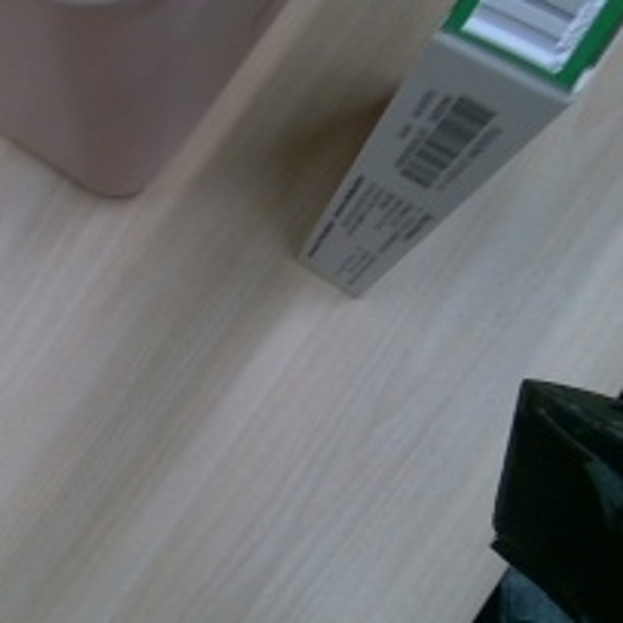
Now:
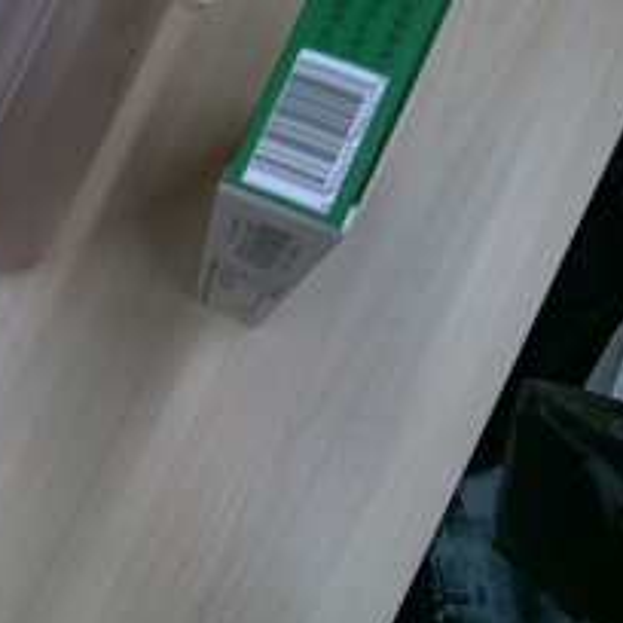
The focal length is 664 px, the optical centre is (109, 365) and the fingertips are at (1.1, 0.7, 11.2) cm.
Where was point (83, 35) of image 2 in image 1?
out of view
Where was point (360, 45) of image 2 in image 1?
out of view
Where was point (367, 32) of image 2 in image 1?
out of view
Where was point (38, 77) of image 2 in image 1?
out of view
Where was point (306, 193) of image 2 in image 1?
[536, 50]
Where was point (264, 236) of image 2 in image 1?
[451, 122]
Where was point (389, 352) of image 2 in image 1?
[495, 346]
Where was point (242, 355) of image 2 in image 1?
[337, 325]
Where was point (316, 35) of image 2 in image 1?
out of view
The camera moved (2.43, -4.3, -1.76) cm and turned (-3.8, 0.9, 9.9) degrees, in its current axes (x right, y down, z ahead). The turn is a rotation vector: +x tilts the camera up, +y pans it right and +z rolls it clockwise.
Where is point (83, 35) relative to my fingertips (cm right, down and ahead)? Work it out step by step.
Same point in image 1: out of view, so can't triangulate
Depth ≈ 18.7 cm
Right of the camera = (x − centre x) × depth ÷ focal length = (83 − 109) × 18.7 ÷ 664 = -0.7 cm
Down from the camera = (y − centre y) × depth ÷ focal length = (35 − 365) × 18.7 ÷ 664 = -9.3 cm
From the fingertips = (right, down, depth) − fingertips = (-0.7, -9.3, 18.7) − (1.1, 0.7, 11.2) = (-1.8, -10.0, 7.5) cm
Between the fingers? no
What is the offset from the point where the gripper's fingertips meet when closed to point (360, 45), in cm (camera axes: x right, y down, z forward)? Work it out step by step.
Same point in image 1: out of view, so can't triangulate
Depth ≈ 13.5 cm
Right of the camera = (x − centre x) × depth ÷ focal length = (360 − 109) × 13.5 ÷ 664 = 5.1 cm
Down from the camera = (y − centre y) × depth ÷ focal length = (45 − 365) × 13.5 ÷ 664 = -6.5 cm
From the fingertips = (right, down, depth) − fingertips = (5.1, -6.5, 13.5) − (1.1, 0.7, 11.2) = (4.0, -7.2, 2.3) cm
Between the fingers? no
